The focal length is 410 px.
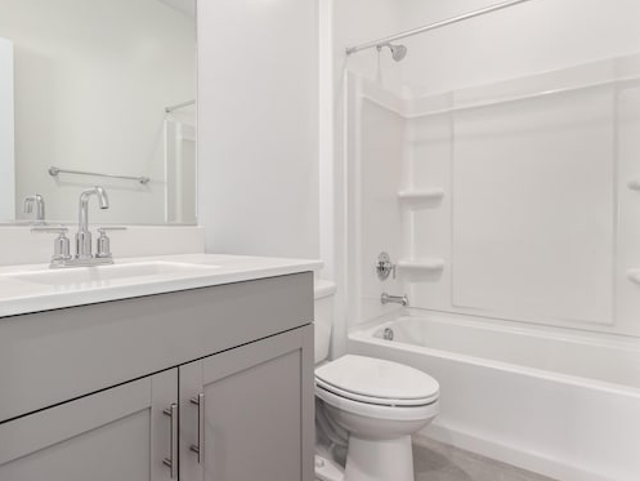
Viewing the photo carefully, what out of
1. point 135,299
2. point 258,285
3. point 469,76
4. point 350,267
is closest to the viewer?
point 135,299

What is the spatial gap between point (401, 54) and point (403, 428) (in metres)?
1.86

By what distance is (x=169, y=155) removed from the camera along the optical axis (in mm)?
1396

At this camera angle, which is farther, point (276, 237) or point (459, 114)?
point (459, 114)

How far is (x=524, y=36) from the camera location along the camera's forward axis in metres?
2.41

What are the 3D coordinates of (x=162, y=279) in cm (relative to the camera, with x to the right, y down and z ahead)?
(-30, 7, 76)

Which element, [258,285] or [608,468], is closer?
[258,285]

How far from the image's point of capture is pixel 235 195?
163 centimetres

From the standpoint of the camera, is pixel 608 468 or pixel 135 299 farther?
pixel 608 468

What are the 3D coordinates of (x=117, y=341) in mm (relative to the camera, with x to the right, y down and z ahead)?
(-343, 170, 687)

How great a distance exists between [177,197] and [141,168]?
0.15 meters

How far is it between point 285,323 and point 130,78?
36.8 inches

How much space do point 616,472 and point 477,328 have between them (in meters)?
0.94

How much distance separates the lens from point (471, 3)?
256cm

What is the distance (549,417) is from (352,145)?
4.82ft

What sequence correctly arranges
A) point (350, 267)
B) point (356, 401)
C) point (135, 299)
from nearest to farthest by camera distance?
point (135, 299), point (356, 401), point (350, 267)

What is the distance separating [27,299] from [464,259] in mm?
2381

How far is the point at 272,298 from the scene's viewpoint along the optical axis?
1024mm

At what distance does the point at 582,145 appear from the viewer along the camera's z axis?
224 centimetres

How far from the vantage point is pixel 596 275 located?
87.1 inches

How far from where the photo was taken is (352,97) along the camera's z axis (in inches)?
85.7

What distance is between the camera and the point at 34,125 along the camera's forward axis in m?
1.06

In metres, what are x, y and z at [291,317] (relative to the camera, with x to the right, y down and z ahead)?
(-0.08, 0.20, 1.09)
